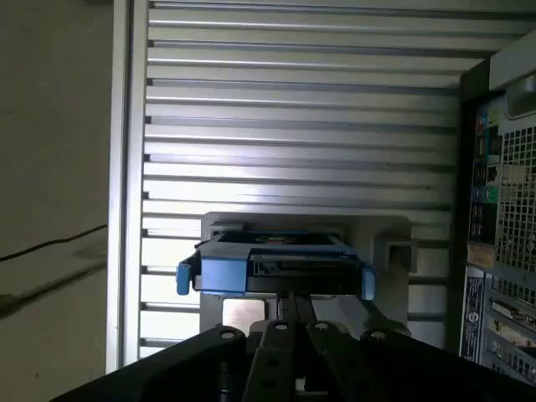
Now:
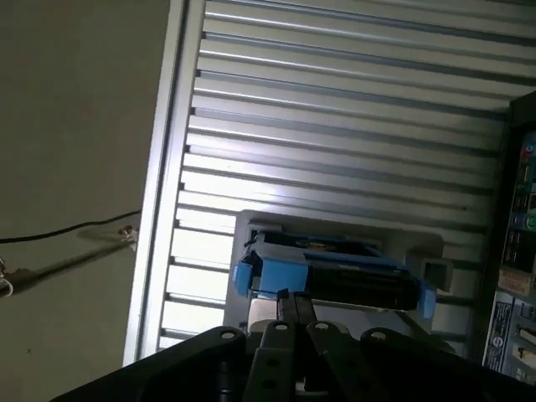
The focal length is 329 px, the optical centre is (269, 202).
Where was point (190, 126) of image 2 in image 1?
[147, 135]
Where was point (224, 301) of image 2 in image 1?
[198, 305]
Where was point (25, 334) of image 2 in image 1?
[30, 359]
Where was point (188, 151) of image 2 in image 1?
[148, 160]
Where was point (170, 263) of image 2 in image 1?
[142, 272]
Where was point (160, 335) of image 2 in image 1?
[140, 345]
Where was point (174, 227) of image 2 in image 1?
[142, 236]
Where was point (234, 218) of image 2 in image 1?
[199, 221]
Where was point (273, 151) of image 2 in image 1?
[233, 150]
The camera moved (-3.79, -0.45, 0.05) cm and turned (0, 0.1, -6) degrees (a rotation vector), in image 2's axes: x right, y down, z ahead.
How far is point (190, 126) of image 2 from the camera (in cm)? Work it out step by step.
In image 1: (147, 135)
Lens distortion: small
With the camera's turn undone = (147, 135) rotated by (0, -0.1, 6) degrees = (154, 123)
Disparity in x = 154 - 190 = -36 px
Pixels from centre = 154 - 269 = -115 px
Depth = (focal length * move right - pixels from centre * move ahead) / disparity = (329 * (-3.79) - (-115) * 0.05) / (-36) = (-1246.91 - (-5.75)) / (-36) = -1241.16 / (-36) = 34.5 cm
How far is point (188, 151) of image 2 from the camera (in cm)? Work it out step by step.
In image 1: (148, 160)
Lens distortion: small
With the camera's turn undone = (148, 160) rotated by (0, -0.1, 6) degrees = (152, 148)
Disparity in x = 152 - 188 = -36 px
Pixels from centre = 152 - 269 = -117 px
Depth = (focal length * move right - pixels from centre * move ahead) / disparity = (329 * (-3.79) - (-117) * 0.05) / (-36) = (-1246.91 - (-5.85)) / (-36) = -1241.06 / (-36) = 34.5 cm
